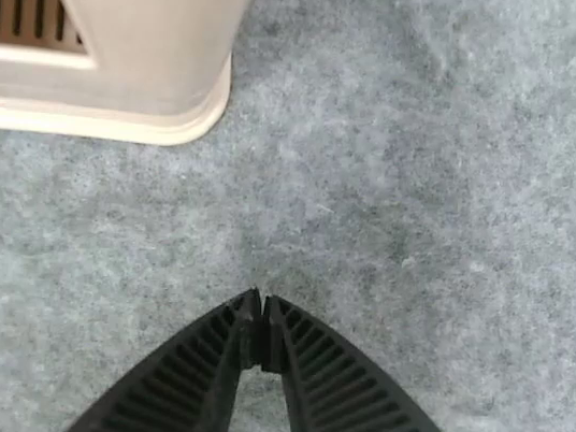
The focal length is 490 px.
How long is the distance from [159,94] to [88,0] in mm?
47

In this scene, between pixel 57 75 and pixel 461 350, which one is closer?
pixel 57 75

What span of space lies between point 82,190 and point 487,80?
0.128 metres

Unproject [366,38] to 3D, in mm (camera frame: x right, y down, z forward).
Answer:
(24, -54, 150)

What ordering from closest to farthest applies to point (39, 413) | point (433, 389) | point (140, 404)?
point (140, 404) < point (39, 413) < point (433, 389)

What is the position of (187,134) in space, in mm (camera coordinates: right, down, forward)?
(-28, -23, 136)

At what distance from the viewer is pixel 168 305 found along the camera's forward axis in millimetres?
135

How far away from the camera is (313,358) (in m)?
0.105

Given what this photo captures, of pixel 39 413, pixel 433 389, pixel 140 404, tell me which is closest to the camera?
pixel 140 404

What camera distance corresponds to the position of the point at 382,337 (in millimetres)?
149

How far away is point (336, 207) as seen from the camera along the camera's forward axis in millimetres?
146

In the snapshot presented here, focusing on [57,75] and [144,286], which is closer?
[57,75]

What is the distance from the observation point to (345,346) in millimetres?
105

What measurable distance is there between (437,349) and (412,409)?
0.233ft

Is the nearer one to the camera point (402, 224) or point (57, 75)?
point (57, 75)

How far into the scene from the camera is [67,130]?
12.9cm

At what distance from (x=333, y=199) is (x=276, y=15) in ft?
0.185

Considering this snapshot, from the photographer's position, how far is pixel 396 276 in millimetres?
150

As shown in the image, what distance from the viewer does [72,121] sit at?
0.423ft

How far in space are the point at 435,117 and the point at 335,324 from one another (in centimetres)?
7.1

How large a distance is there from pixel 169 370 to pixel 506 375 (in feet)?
0.376

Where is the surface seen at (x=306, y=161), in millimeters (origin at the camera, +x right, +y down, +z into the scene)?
(6, -16, 145)

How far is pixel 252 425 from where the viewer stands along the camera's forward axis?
0.449 feet
